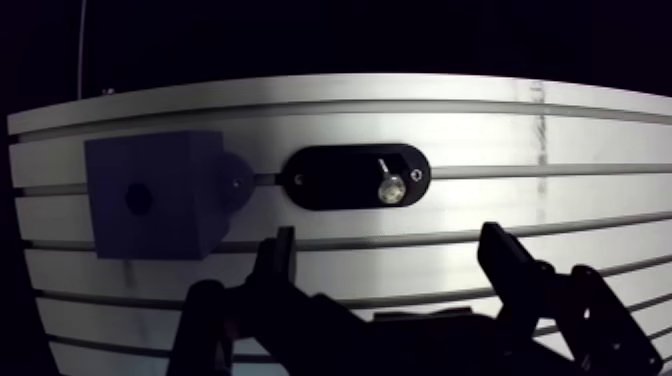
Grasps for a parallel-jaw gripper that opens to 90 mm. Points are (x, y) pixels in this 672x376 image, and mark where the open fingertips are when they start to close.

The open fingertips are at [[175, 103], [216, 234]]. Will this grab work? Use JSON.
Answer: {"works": false, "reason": "finger_hits_object"}

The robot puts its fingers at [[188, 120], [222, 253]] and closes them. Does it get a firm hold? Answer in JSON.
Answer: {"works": true}

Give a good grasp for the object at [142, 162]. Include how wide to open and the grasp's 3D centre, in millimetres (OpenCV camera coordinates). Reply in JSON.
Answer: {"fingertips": [[180, 120], [214, 255]], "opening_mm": 90, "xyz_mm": [-79, -2, 235]}

